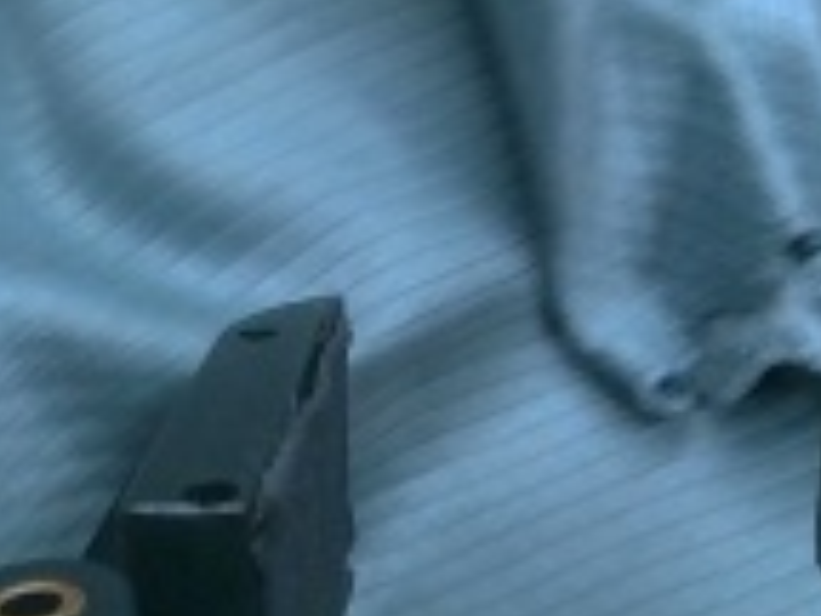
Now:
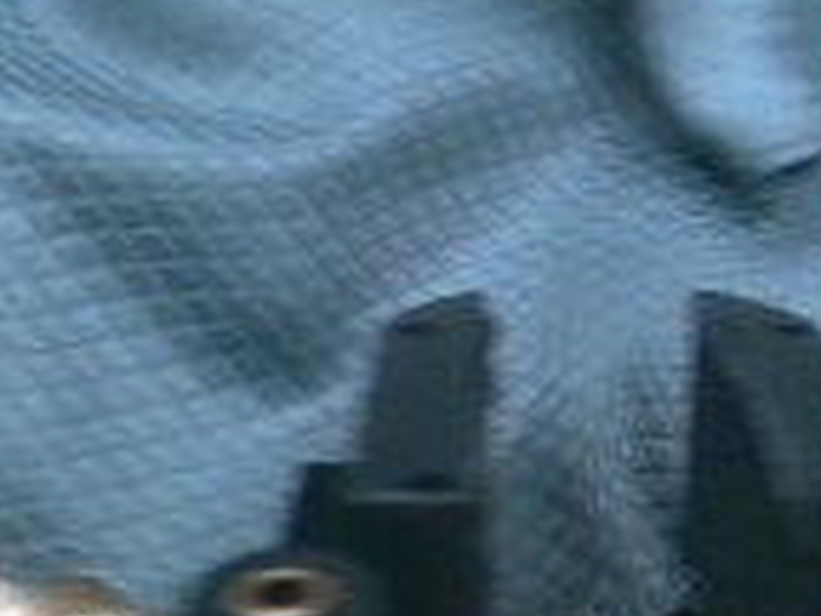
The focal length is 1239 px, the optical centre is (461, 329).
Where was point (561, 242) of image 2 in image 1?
[556, 457]
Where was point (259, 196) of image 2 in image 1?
hidden
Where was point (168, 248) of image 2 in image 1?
hidden
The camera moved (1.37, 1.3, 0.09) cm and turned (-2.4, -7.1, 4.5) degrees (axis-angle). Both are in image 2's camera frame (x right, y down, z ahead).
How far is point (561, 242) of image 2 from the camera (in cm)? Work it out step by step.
Same point in image 1: (556, 457)
Lens distortion: small
Corrected for the turn = (556, 457) rotated by (2.4, 7.1, -4.5) degrees = (720, 393)
Parallax in x = 720 - 561 = 159 px
Pixels from centre = 720 - 461 = 259 px
Depth = (focal length * move right - pixels from centre * move ahead) / parallax = (1239 * 1.37 - 259 * 0.09) / 159 = (1697.43 - 23.31) / 159 = 1674.12 / 159 = 10.5 cm
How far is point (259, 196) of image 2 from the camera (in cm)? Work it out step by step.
Same point in image 1: hidden, so can't triangulate
Depth: about 9.7 cm
